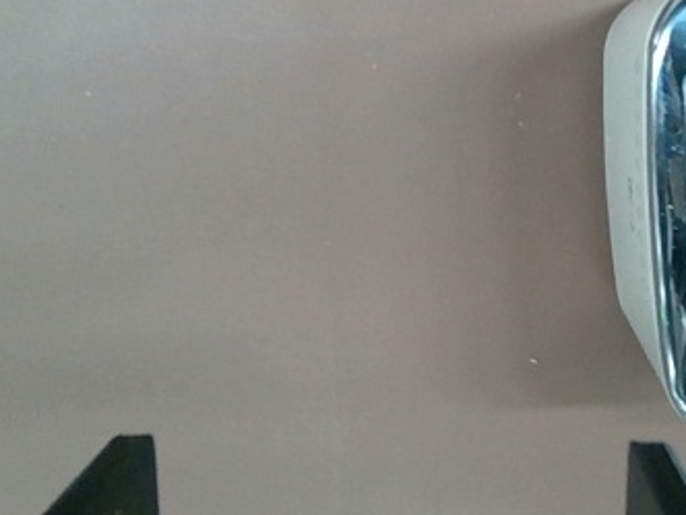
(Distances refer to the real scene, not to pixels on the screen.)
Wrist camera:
As the crow flies, the spot at pixel 505,89 to the spot at pixel 399,468 is thirty centimetres.
Of the spot at pixel 180,350 and the spot at pixel 505,89, the camera is farther from the spot at pixel 180,350.
A straight line from the spot at pixel 203,251 to the spot at pixel 284,38 would be seventeen centimetres long.
Depth comparison of the spot at pixel 145,509 and the spot at pixel 399,468: the farther is the spot at pixel 399,468.
As far as I can tell, the spot at pixel 284,38 is fifty-seven centimetres from the camera.
From the lens, the spot at pixel 203,251 is about sixty-two centimetres away.
Seen from the camera, the spot at pixel 505,267 lies at a depth of fifty-eight centimetres.
